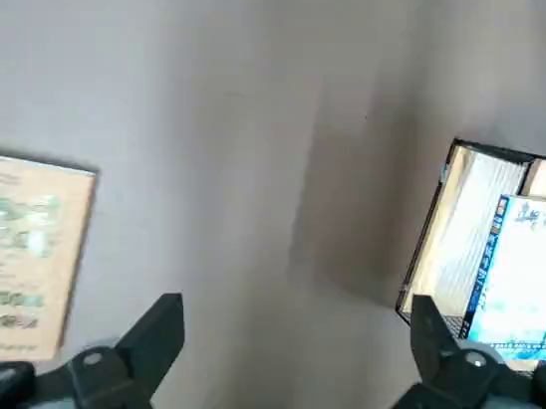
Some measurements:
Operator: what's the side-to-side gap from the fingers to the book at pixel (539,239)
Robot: The lateral move that lines the hand up with the book at pixel (539,239) is 28.4 centimeters right.
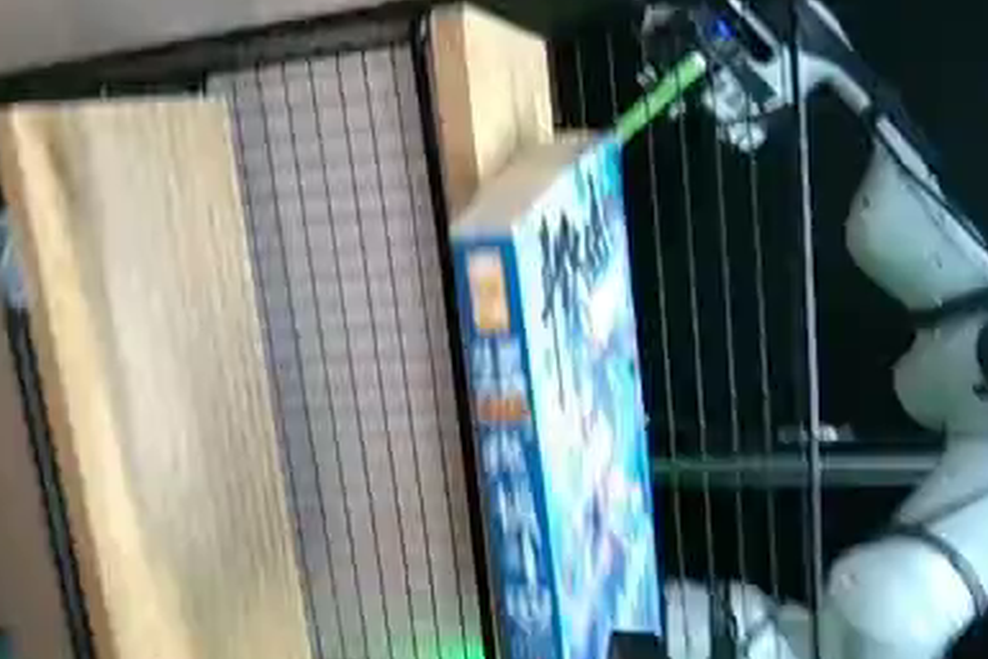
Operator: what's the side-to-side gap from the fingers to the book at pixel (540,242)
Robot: The lateral move that lines the hand up with the book at pixel (540,242) is 4.9 centimeters right.
